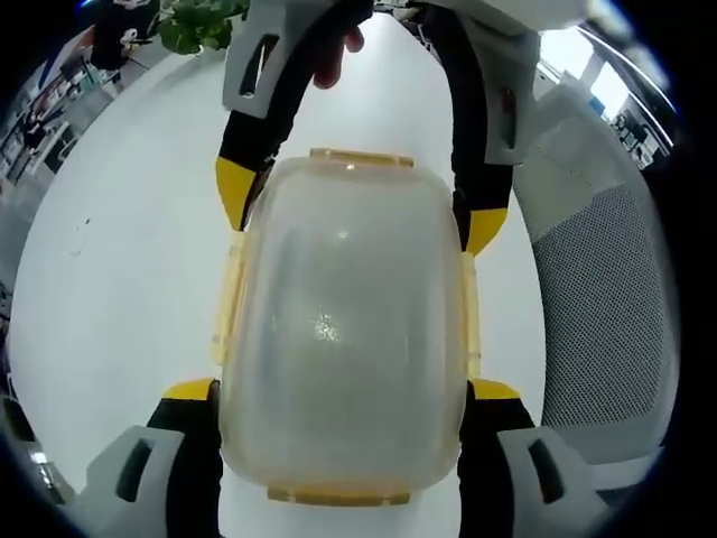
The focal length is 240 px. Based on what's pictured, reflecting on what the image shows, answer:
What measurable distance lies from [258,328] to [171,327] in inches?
3.48

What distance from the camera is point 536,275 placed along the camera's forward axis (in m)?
0.190

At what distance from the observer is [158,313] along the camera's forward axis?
15.0cm

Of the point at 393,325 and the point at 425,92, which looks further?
the point at 425,92

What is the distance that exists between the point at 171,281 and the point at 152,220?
8.6cm

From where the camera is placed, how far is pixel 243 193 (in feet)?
0.321

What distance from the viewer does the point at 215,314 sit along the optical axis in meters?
0.156

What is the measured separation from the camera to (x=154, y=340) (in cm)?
14.2

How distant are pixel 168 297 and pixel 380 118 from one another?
0.301m

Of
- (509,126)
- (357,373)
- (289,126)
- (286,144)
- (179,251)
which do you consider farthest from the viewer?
(286,144)

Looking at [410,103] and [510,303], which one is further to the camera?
[410,103]

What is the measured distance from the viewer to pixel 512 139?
0.066m

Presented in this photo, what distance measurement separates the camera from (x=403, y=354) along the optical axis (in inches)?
5.45

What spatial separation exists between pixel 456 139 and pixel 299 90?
6.6 cm

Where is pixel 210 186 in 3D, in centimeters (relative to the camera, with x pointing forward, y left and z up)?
(19.7, 14.1, 8.5)

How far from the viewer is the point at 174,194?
192mm

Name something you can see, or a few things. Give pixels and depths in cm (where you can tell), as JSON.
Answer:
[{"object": "container", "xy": [345, 332], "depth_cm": 14.4}, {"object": "white table", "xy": [124, 280]}, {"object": "mesh chair", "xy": [604, 304]}]

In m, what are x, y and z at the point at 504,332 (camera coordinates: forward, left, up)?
(0.167, -0.130, -0.052)
